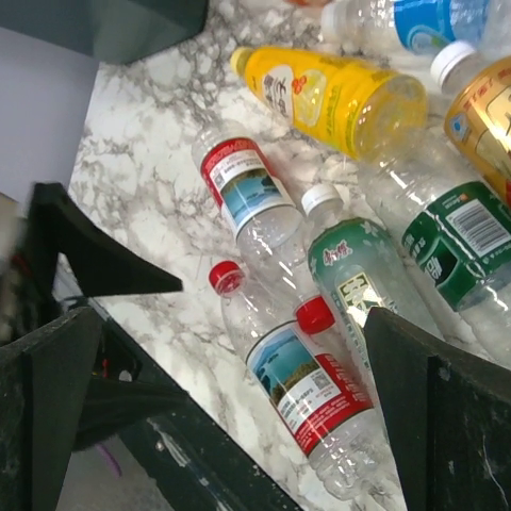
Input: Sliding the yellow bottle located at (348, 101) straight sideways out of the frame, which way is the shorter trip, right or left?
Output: right
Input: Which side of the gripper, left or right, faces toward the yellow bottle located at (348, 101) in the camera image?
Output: right
